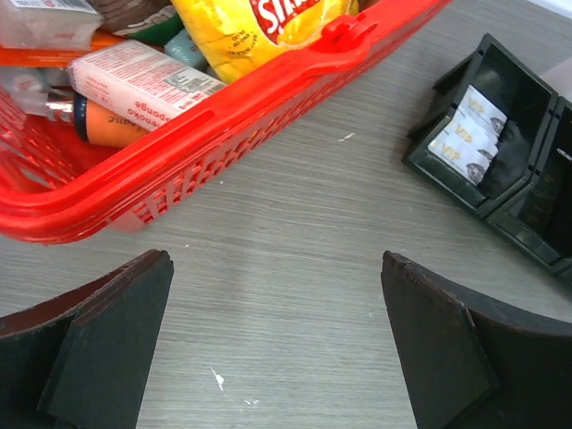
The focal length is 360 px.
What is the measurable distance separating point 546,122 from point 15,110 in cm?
52.5

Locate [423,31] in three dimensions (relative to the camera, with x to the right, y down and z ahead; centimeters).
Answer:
(19.2, -25.4, 50.3)

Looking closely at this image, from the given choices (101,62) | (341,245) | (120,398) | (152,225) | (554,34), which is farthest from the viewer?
(554,34)

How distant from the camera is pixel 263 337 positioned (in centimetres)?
34.6

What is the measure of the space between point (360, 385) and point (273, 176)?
0.232 m

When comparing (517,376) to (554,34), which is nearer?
(517,376)

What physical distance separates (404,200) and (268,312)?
0.207 meters

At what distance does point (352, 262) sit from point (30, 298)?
300mm

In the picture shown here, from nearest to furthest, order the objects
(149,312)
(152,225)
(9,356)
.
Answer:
(9,356), (149,312), (152,225)

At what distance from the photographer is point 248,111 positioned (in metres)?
0.126

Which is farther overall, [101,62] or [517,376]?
[101,62]

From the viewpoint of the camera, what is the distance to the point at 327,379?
0.355 m

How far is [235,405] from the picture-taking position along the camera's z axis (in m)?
0.325

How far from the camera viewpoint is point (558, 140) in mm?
479

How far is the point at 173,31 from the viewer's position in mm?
306

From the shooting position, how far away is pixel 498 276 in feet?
1.458

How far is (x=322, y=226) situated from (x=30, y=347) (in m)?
0.336

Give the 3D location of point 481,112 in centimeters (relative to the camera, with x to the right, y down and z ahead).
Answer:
(25.7, -13.4, 47.5)

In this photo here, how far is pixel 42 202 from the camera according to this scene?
99 mm

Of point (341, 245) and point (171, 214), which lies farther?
point (341, 245)

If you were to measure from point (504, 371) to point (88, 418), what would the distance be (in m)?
0.092

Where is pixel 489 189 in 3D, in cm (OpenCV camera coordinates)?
(23.8, -3.0, 42.3)

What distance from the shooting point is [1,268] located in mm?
295
